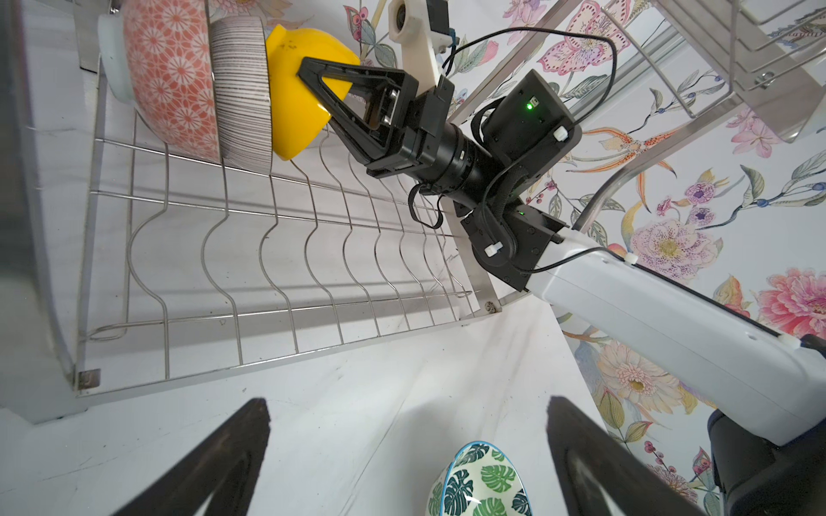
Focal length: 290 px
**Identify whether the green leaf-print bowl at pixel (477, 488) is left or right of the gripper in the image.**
right

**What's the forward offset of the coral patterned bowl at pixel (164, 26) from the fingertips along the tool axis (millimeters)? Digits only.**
141

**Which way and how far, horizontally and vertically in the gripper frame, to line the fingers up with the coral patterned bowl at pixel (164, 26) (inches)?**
left: 5.5, up: 4.8

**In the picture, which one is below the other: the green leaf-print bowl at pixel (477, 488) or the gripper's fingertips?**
the green leaf-print bowl at pixel (477, 488)

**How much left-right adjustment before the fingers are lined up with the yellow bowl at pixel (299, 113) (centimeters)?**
left: 8.3

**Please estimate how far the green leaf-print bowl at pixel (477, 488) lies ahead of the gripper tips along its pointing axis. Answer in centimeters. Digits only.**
9.5

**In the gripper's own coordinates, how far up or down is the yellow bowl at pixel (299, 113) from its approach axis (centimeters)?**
up: 7.7

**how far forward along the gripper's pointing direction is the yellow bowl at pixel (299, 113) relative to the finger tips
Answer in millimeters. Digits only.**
178

